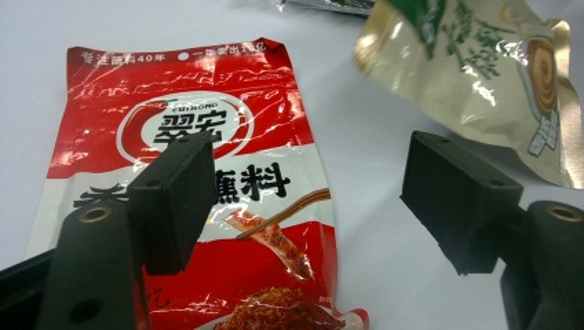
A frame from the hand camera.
| proximity winner the point at (110, 48) vs the lifted pouch seen at (482, 62) | lifted pouch seen at (482, 62) |
| Distance (the lifted pouch seen at (482, 62), the red packet seen at (266, 135)) (mm) | 130 |
| range to the red packet seen at (266, 135) (mm) | 192 |
| range the point at (455, 290) to the point at (544, 228) (mm) | 99 |
| the point at (168, 17) camera depth (mm) | 280 |
| the point at (544, 228) z-depth (mm) | 62 |
| the point at (285, 87) z distance from camera (mm) | 217 |
| the point at (455, 290)/the point at (99, 180) farther from lens | point at (99, 180) |
